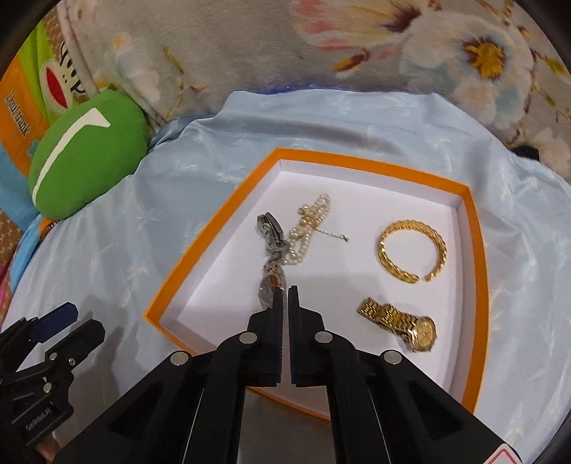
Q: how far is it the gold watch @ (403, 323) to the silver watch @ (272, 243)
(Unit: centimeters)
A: 11.3 centimeters
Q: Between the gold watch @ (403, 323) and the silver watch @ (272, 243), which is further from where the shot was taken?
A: the silver watch
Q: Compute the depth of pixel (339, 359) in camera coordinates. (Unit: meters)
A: 0.065 meters
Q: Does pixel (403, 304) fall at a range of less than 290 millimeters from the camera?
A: yep
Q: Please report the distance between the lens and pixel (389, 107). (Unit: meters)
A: 0.213 meters
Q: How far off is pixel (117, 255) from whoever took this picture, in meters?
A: 0.194 meters
